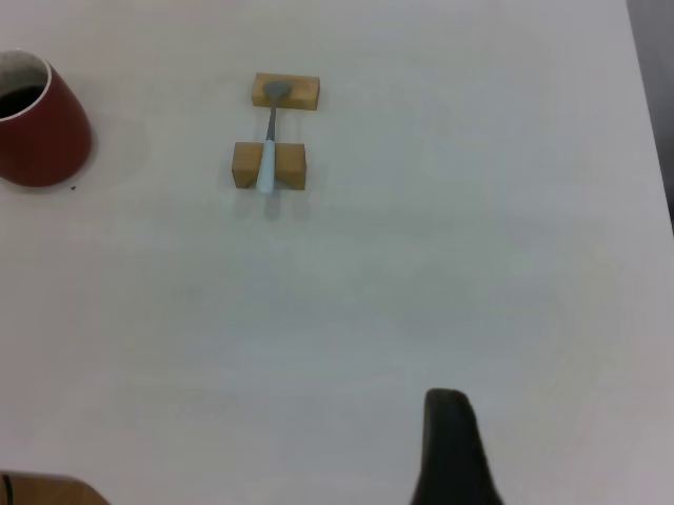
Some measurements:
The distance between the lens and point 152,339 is 486 millimetres.
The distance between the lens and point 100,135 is 575 millimetres.
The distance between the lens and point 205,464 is 443 millimetres.
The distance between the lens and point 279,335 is 489 millimetres.
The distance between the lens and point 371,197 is 549 millimetres.
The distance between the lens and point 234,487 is 436 millimetres.
